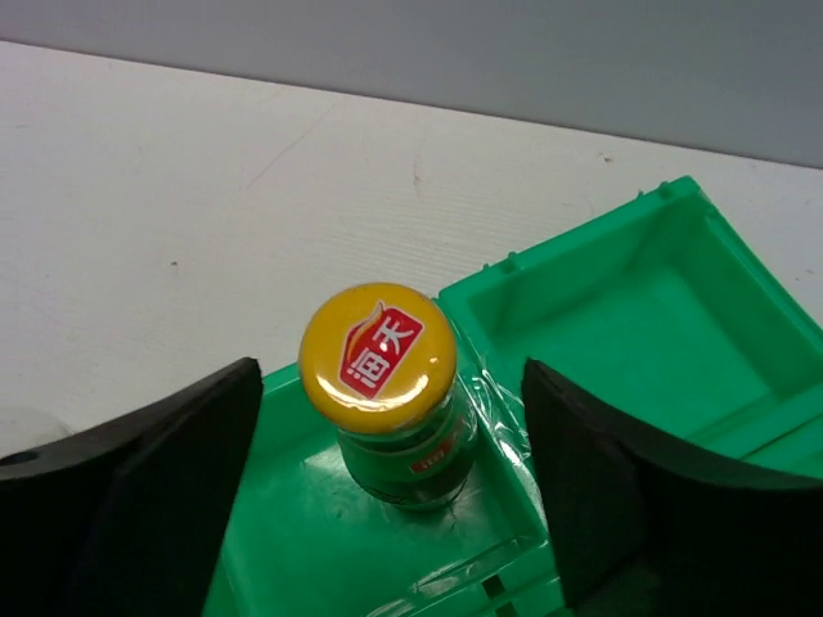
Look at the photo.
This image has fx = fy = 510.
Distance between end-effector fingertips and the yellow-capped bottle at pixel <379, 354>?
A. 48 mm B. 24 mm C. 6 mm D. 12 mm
A
